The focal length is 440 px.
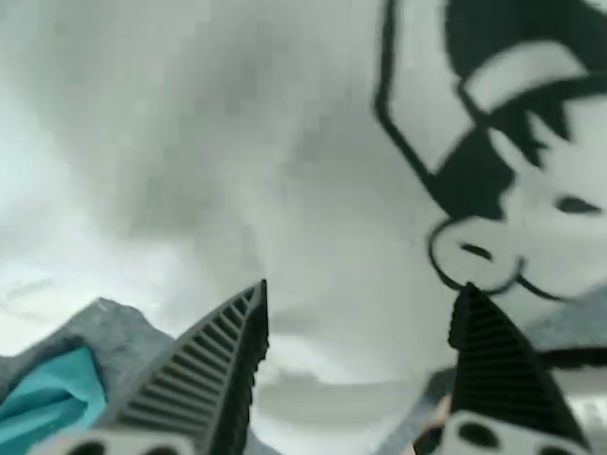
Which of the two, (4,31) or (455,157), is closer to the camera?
(4,31)

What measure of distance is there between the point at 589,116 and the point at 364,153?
74mm

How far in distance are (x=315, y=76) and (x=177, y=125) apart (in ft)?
0.14

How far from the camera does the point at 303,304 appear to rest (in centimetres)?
16.5

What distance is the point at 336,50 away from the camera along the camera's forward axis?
124 mm

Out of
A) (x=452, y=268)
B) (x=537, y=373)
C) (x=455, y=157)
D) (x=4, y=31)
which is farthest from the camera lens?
(x=452, y=268)

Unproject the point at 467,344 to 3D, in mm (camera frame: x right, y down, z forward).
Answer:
(37, 26, 100)

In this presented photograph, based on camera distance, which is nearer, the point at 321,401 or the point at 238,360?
the point at 238,360

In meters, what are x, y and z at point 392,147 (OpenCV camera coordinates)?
(0.028, -0.025, 0.139)

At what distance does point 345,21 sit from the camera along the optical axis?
12.1 cm

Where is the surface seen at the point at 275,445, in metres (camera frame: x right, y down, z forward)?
(-0.013, 0.100, 0.202)

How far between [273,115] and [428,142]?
0.05m

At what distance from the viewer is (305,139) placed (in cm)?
13.5

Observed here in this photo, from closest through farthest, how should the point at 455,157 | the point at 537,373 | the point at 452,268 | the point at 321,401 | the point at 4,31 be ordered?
the point at 537,373, the point at 4,31, the point at 455,157, the point at 452,268, the point at 321,401

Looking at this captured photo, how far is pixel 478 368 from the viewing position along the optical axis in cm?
9.3

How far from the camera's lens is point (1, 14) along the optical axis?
0.11m

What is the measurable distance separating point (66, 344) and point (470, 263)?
152mm

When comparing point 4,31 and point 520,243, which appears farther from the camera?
point 520,243

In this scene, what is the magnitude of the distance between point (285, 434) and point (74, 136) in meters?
0.15

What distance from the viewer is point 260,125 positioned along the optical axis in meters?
0.13

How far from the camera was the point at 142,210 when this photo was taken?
141mm

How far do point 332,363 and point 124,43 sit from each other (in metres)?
0.14

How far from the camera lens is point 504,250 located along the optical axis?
0.16 m
